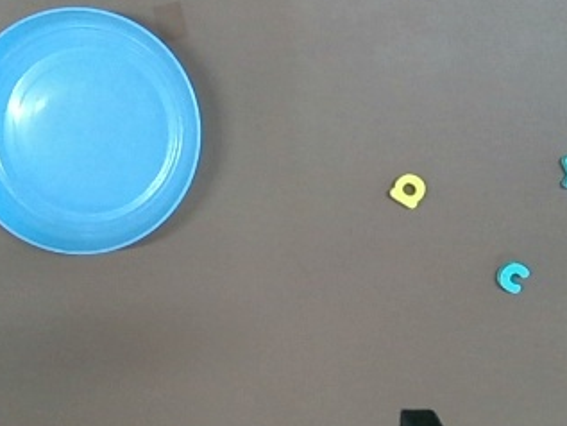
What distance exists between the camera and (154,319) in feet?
1.948

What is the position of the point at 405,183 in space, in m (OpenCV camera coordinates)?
(0.100, -0.025, 0.580)

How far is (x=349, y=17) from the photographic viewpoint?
22.04 inches

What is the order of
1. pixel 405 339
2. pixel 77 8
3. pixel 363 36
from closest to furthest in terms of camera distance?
pixel 77 8
pixel 363 36
pixel 405 339

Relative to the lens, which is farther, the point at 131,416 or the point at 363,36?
the point at 131,416

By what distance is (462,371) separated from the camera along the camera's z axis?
0.607 metres

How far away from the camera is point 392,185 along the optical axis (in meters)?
0.581

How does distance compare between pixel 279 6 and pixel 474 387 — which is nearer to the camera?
pixel 279 6

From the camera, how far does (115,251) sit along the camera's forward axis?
1.919 ft

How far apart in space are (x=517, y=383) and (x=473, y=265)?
110 millimetres

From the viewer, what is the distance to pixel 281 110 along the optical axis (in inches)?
22.43

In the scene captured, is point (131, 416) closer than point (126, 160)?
No

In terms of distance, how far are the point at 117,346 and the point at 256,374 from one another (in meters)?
0.122

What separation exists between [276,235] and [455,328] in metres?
0.171

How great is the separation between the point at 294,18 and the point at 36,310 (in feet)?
1.081

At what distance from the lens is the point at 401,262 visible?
0.591m

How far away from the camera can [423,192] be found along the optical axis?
22.91 inches

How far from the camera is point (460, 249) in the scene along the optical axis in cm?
59.1

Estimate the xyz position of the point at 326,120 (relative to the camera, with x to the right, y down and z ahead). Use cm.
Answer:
(3.5, -7.6, 57.2)

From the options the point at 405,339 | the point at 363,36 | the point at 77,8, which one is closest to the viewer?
the point at 77,8

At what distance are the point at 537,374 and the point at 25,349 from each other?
0.438 meters

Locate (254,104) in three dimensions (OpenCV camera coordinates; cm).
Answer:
(-2.4, -9.0, 56.9)

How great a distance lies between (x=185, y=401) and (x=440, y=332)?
227 millimetres
